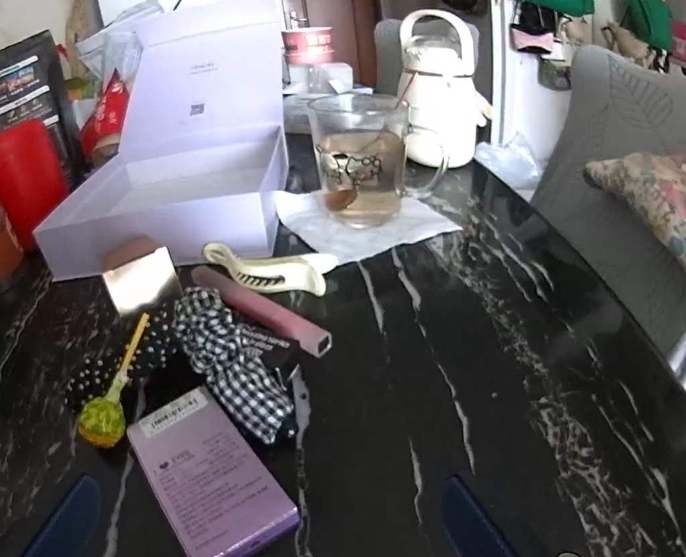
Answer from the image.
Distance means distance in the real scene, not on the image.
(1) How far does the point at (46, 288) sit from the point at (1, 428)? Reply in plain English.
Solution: Going straight from the point at (1, 428) to the point at (46, 288) covers 0.176 m.
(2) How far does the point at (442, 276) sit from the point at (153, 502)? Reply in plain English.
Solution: Going straight from the point at (153, 502) to the point at (442, 276) covers 0.248 m.
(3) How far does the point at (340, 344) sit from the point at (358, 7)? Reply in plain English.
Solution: Going straight from the point at (358, 7) to the point at (340, 344) covers 4.161 m.
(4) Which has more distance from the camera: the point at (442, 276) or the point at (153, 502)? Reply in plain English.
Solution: Out of the point at (153, 502) and the point at (442, 276), the one further from the camera is the point at (442, 276).
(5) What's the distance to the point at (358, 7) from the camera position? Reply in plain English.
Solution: In camera coordinates, the point at (358, 7) has a depth of 3.413 m.
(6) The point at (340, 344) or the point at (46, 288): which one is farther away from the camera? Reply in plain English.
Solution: From the camera's viewpoint, the farther of the point at (340, 344) and the point at (46, 288) is the point at (46, 288).
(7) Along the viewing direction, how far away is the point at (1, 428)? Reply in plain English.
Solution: The point at (1, 428) has a depth from the camera of 0.193 m.
